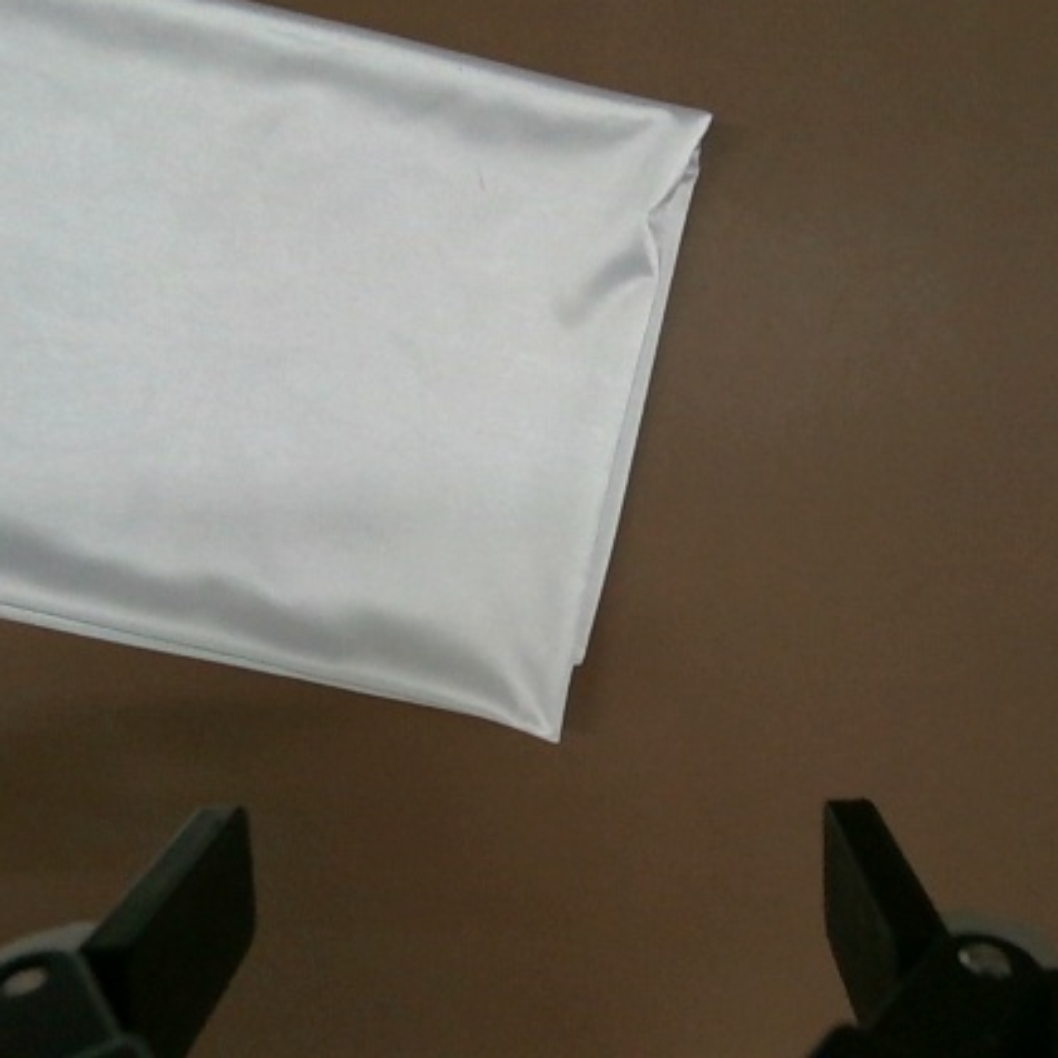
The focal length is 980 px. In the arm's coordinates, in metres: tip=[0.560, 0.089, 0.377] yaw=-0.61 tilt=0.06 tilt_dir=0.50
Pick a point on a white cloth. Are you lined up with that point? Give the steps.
White cloth: at (227, 327)
Where the gripper would land: (559, 525)
Gap right in the image ≈ -0.180 m
Gap up in the image ≈ 0.111 m
Image right, in the arm's axes = (cos(yaw), sin(yaw)) = (cos(-0.61), sin(-0.61)) = (0.820, -0.573)
Image up, in the arm's axes = (-sin(yaw), cos(yaw)) = (0.573, 0.820)
Move = gap right * image right + gap up * image up = -0.180 * (0.820, -0.573) + 0.111 * (0.573, 0.820) = (-0.084, 0.194) m
Goal = tip + move = (0.560, 0.089) + (-0.084, 0.194) = (0.476, 0.283) m
Length of the move = sqrt((-0.084)^2 + 0.194^2) = 0.211 m
Lined up (within 0.02 m)? 0.211 >= 0.02, so no
